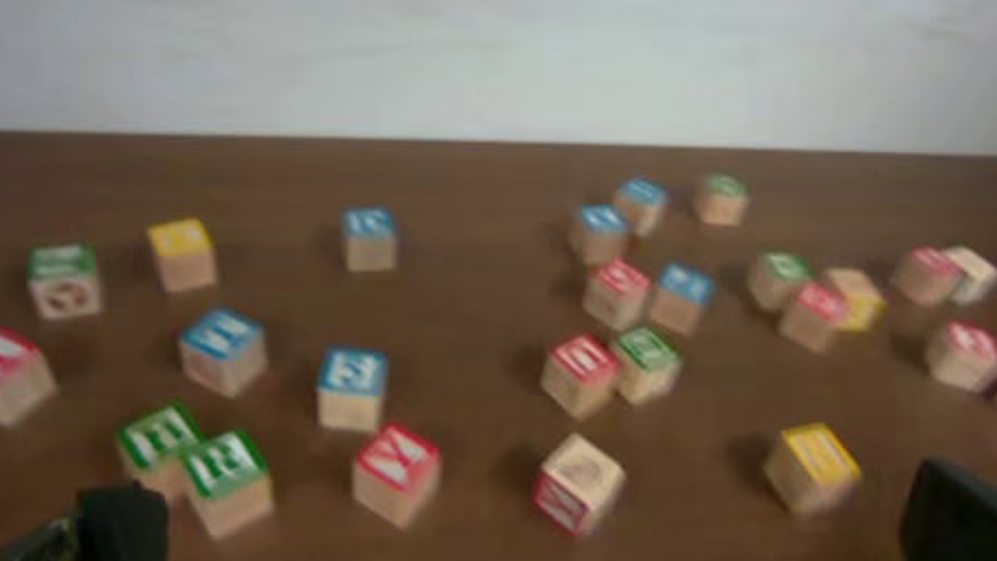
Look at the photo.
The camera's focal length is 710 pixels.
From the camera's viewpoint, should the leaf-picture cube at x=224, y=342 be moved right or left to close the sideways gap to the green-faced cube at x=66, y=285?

Left

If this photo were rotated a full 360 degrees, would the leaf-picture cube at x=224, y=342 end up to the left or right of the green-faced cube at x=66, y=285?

Right

